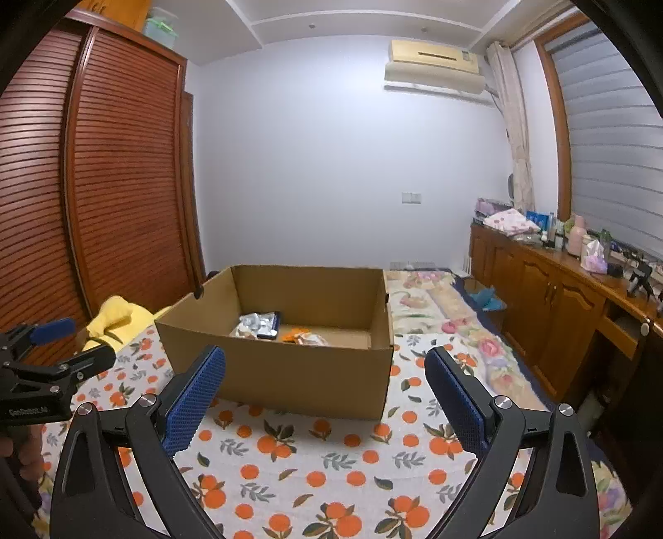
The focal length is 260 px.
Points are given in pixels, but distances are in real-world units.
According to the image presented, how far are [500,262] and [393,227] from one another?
94.0 centimetres

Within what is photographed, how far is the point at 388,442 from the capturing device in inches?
9.63

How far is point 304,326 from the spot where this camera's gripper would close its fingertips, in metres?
0.383

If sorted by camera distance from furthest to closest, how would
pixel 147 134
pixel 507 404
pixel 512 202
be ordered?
pixel 512 202 > pixel 147 134 > pixel 507 404

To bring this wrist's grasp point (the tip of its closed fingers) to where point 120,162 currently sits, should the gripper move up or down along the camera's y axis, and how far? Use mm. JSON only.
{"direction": "up", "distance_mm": 487}

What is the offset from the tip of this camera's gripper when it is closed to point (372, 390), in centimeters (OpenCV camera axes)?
(5.2, 9.0, 12.7)

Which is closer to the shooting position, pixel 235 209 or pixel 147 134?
pixel 147 134

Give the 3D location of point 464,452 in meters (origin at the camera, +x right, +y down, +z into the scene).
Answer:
(0.161, 0.205, 0.208)

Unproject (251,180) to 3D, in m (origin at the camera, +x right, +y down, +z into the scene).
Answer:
(-0.629, -0.813, 2.039)

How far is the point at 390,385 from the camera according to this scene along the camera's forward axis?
336mm

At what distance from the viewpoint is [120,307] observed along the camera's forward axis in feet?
1.937

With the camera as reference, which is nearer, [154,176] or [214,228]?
[154,176]

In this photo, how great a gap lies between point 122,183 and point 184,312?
836mm

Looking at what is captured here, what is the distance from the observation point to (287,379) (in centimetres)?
26.8

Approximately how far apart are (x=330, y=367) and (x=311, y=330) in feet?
0.792

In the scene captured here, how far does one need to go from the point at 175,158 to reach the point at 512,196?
251.8 centimetres

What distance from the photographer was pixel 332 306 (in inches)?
18.90

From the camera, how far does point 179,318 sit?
333 mm

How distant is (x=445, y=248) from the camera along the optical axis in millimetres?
2100

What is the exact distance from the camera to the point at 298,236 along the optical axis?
2182 millimetres

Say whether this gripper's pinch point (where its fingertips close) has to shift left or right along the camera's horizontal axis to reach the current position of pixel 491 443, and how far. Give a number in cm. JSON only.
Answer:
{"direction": "right", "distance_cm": 4.6}

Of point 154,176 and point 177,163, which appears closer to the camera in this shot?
point 154,176

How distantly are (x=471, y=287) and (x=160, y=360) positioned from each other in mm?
2073

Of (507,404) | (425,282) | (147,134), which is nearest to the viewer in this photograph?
(507,404)

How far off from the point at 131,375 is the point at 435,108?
244.8 cm

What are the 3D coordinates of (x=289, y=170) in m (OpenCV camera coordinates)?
(-0.289, -0.869, 1.987)

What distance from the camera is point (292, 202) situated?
2.082 metres
